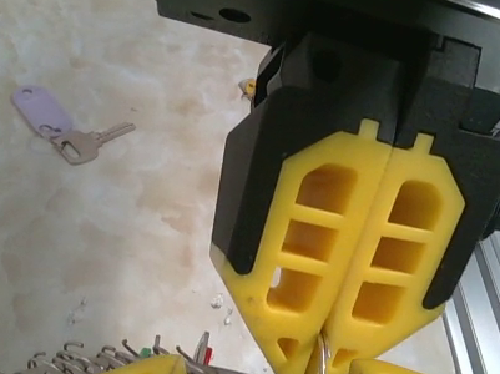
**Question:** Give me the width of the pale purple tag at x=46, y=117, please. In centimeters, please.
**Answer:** 2.5 centimetres

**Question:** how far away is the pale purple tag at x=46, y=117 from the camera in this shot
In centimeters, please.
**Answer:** 31.1 centimetres

